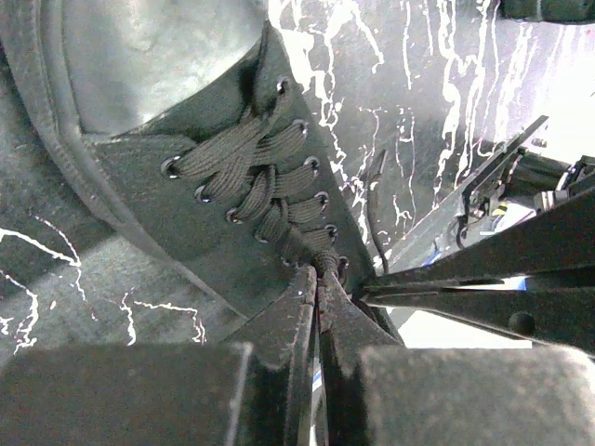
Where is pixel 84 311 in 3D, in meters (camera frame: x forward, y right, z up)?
(0.171, -0.089, -0.037)

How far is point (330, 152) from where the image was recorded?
239 millimetres

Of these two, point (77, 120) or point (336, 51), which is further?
point (336, 51)

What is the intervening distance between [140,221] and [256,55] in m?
0.07

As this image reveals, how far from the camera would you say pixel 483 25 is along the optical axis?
1.001 feet

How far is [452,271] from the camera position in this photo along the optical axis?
0.16 metres

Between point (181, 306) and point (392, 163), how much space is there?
17.5 centimetres

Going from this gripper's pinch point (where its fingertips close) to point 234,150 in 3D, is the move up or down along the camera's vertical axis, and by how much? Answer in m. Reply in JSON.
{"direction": "up", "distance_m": 0.043}

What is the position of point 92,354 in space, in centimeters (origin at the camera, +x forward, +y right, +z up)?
(3.4, -1.7, -1.1)

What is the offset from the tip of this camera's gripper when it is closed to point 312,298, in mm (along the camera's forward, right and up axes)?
(-28, -2, -4)

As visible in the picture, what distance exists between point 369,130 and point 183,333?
16.4 cm

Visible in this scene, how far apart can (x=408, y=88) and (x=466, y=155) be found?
0.14 metres

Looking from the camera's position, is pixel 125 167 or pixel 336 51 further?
pixel 336 51

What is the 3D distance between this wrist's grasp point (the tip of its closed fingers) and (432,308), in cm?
5.3

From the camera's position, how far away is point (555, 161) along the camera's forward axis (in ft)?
1.38

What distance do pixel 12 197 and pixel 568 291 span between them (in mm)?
181

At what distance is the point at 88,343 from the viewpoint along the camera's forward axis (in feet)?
0.58

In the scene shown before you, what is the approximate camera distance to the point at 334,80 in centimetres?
21.9

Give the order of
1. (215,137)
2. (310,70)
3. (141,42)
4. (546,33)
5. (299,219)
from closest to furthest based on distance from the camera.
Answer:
1. (141,42)
2. (215,137)
3. (299,219)
4. (310,70)
5. (546,33)

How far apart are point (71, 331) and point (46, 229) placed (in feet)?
0.16

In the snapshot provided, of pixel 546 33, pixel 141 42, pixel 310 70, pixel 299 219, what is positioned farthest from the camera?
pixel 546 33

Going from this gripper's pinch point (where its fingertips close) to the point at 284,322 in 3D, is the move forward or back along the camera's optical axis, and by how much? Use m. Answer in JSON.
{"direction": "back", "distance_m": 0.058}

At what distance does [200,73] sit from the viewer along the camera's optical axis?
12.1 cm

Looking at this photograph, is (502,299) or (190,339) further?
(190,339)

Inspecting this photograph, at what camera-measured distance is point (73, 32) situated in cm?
10.2

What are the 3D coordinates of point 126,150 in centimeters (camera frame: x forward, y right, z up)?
(12.1, -5.0, 2.2)

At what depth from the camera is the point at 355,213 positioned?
0.28 m
